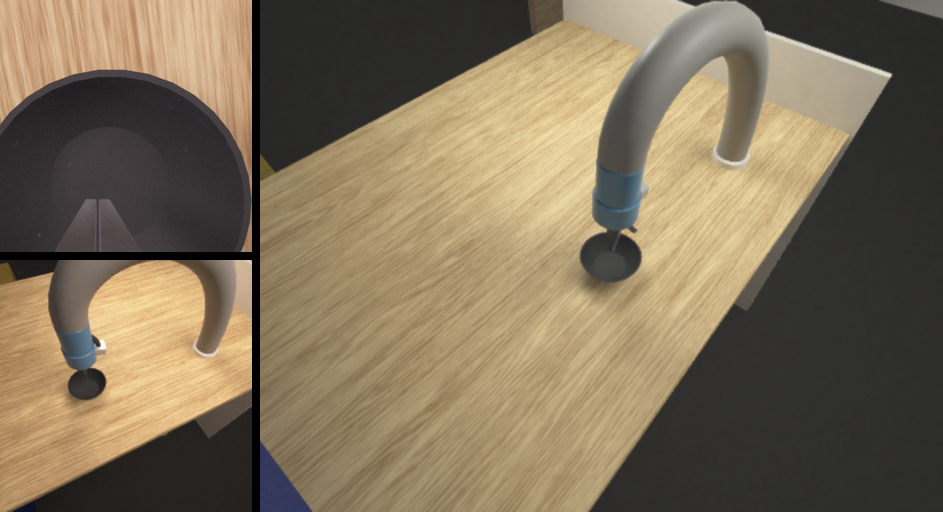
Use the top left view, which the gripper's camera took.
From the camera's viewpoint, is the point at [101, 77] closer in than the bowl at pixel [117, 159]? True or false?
True.
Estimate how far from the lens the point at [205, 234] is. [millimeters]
148 mm.
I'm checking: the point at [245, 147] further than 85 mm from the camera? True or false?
True.
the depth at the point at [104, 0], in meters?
0.150 m.
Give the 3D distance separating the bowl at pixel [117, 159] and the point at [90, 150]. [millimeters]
15 mm.
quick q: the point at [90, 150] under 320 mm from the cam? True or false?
True.
